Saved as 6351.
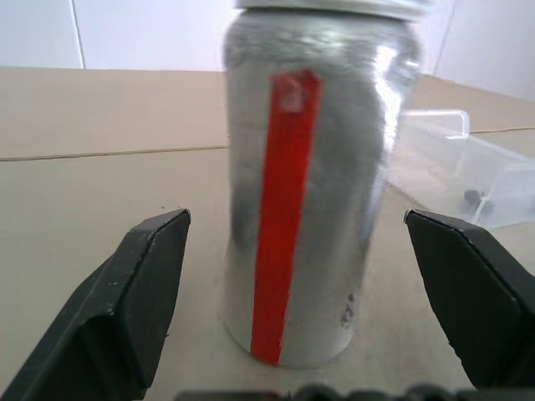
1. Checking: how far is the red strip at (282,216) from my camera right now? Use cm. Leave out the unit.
8.3
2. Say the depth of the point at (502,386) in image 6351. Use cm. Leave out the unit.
6.3
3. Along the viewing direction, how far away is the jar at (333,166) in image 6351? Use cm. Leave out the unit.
7.5
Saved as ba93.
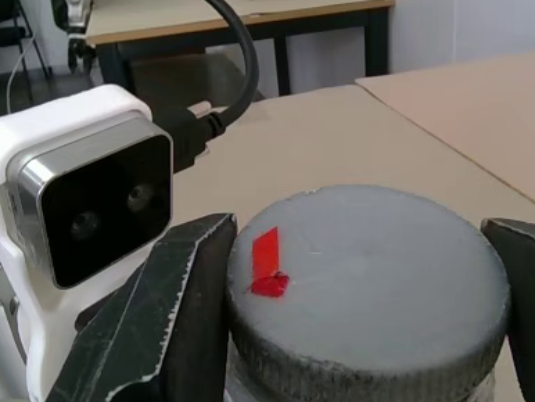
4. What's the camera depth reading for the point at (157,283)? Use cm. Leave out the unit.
7.2
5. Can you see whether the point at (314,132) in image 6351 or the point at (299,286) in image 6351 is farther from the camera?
point at (299,286) in image 6351
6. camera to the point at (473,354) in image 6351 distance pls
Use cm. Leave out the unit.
7.0
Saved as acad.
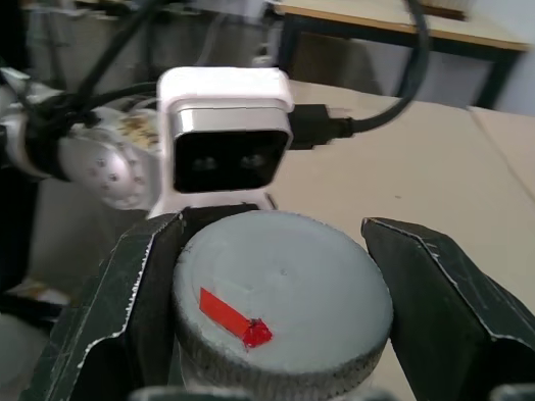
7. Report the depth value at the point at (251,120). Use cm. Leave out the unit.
14.1
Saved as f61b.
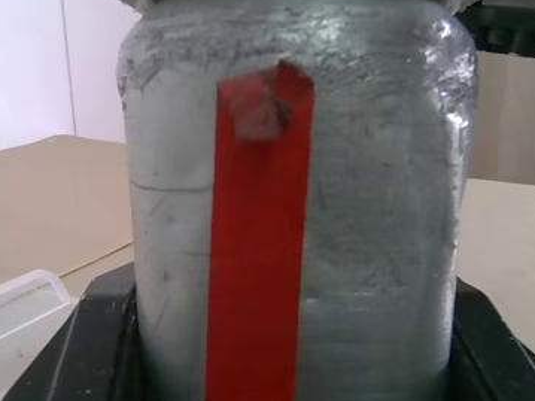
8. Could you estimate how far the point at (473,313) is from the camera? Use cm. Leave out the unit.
7.5
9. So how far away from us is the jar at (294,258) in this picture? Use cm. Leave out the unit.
5.9
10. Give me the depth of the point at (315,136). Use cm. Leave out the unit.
6.0
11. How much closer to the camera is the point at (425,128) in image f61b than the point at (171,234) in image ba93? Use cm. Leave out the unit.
2.3
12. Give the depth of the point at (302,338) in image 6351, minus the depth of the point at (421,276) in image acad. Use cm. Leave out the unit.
2.7
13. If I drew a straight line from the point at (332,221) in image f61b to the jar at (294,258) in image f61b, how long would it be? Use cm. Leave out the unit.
0.5
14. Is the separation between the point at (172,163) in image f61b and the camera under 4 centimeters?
no
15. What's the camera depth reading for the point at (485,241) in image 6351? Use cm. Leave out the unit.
7.4
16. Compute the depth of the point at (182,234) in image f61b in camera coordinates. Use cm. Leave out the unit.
6.4
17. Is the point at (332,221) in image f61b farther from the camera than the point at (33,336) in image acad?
no
